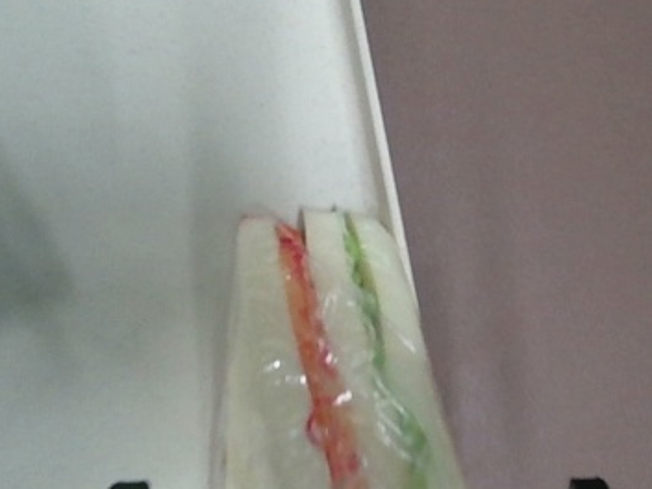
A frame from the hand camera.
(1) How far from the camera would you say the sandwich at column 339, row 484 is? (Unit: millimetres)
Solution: ~197mm
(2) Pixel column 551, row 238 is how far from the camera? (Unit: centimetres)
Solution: ~24.3cm
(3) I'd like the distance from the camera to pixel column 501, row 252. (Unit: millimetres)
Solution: ~242mm
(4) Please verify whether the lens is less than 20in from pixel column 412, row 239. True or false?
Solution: true
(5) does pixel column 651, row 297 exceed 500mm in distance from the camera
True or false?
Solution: false
